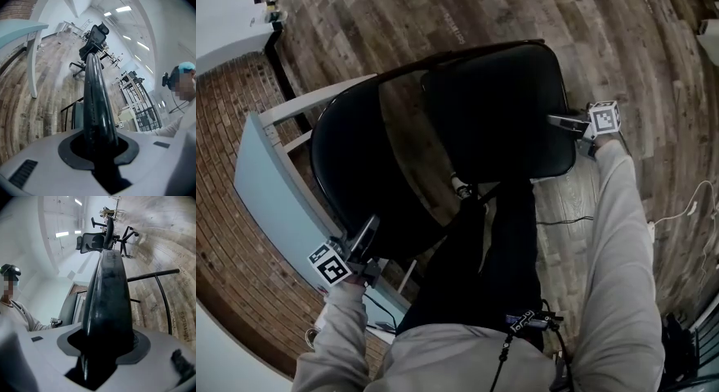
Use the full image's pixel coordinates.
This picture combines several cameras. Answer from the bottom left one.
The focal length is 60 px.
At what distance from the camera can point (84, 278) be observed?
2.081 m

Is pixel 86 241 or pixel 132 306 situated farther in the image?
pixel 86 241

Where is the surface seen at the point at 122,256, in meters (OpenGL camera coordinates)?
(0.552, 0.877, -1.114)

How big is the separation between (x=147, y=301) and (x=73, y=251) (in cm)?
594.2

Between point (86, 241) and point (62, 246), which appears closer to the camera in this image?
point (86, 241)

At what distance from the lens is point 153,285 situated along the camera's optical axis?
0.362m

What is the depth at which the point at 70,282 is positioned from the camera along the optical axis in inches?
81.16

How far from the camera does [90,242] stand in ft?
3.405

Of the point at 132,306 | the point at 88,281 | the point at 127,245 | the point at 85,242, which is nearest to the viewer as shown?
the point at 132,306

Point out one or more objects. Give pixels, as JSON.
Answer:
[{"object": "black frame tube", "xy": [163, 295]}, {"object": "seat", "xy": [69, 309]}]

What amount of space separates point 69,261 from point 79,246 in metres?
2.599

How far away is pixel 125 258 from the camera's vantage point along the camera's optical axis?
102.6 centimetres

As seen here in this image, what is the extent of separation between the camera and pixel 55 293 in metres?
1.764

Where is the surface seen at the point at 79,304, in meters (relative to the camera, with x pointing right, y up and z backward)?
(-0.278, -0.154, -0.866)

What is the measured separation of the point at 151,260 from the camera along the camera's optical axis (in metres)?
0.362

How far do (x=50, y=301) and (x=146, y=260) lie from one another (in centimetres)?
240.5

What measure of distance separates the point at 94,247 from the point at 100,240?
0.203m

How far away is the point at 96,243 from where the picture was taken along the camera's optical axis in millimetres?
1011
